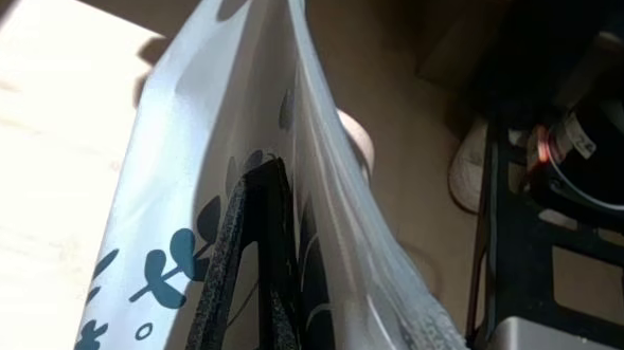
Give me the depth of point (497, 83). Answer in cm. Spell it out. one hundred fifty-seven centimetres
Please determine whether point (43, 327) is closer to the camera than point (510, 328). yes
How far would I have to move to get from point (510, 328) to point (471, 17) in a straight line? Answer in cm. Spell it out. one hundred twenty-one centimetres
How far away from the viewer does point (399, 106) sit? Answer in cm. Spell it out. one hundred sixty-eight centimetres
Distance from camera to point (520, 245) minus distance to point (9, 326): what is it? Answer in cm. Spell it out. twenty-seven centimetres
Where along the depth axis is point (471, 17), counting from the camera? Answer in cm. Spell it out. one hundred fifty-six centimetres
